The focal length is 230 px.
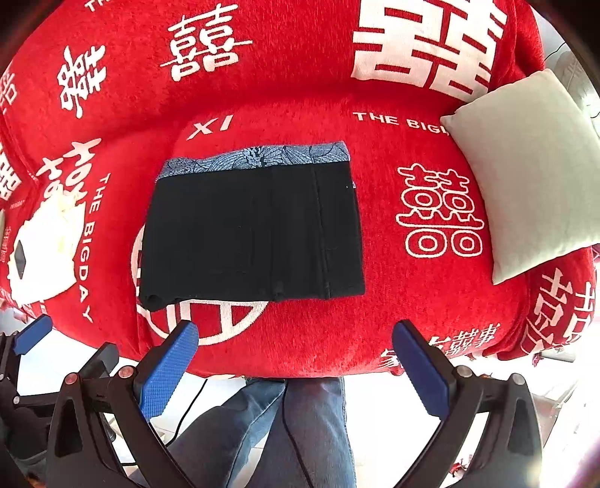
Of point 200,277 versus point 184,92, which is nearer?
point 200,277

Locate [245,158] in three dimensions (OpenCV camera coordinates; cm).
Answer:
(-6.3, -12.0, 26.9)

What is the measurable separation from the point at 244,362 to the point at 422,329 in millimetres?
267

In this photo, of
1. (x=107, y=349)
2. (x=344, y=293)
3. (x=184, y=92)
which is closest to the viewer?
(x=107, y=349)

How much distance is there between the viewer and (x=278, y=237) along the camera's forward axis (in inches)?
9.81

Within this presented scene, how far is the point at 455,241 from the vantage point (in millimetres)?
303

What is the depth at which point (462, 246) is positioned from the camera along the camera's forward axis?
0.300 m

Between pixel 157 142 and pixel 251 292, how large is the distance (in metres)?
0.426

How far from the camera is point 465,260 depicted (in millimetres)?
296

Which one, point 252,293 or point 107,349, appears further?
point 252,293

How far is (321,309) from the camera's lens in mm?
295

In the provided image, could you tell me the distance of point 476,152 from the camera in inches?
11.99

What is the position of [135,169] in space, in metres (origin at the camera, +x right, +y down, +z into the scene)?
(-0.339, -0.179, 0.384)

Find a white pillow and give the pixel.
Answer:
(525, 173)

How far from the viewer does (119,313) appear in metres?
0.319

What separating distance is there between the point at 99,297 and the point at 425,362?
492 millimetres

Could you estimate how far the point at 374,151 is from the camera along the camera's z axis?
13.71 inches

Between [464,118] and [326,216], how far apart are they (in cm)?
39.8
